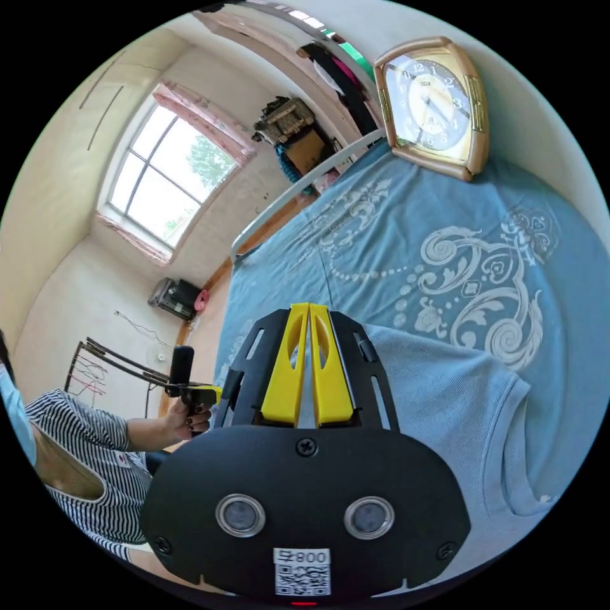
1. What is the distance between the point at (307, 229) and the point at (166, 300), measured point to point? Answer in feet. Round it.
14 feet
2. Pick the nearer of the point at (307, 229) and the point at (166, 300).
The point at (307, 229)
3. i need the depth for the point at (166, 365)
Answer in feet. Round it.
10 feet
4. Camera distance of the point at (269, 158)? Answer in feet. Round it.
7 feet
